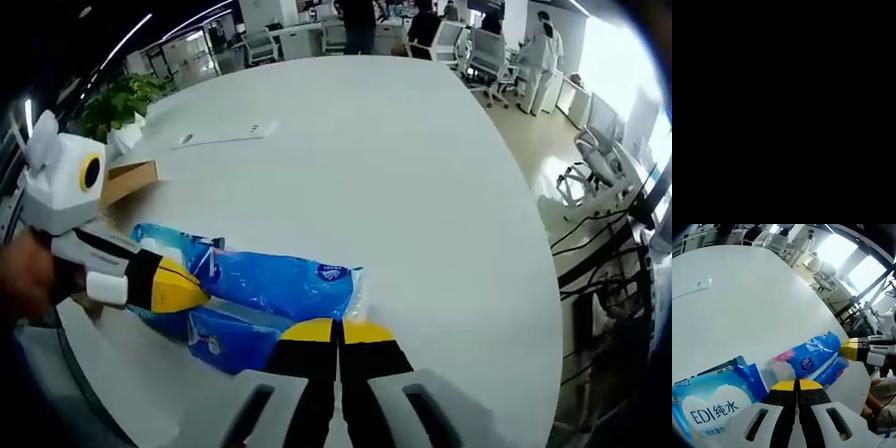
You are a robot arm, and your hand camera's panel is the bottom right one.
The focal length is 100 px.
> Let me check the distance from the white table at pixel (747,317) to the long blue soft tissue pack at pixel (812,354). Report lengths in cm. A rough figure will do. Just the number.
16
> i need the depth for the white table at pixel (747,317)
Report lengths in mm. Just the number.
202
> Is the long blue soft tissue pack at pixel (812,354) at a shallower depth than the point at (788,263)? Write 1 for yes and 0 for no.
1
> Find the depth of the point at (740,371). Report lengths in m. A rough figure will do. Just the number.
0.11
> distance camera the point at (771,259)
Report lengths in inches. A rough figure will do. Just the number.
18
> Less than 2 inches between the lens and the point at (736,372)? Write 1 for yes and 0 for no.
0
